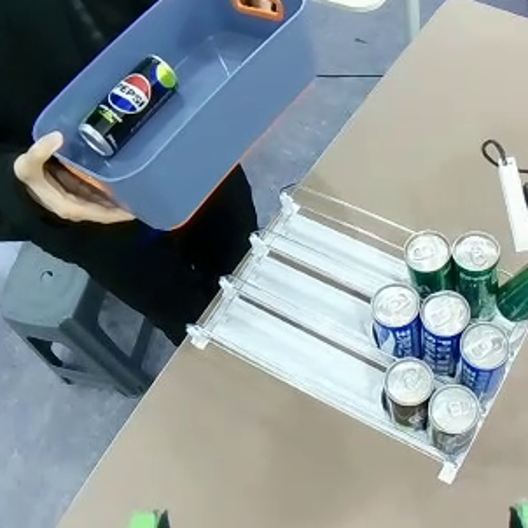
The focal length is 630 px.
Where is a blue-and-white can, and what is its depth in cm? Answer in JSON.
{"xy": [485, 345], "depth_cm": 61.9}
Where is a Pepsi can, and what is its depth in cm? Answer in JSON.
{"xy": [396, 305], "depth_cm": 65.2}
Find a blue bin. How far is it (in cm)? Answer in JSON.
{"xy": [263, 74], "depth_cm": 58.6}
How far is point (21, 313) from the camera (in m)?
1.429
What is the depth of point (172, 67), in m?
0.689
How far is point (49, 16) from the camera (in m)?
0.585
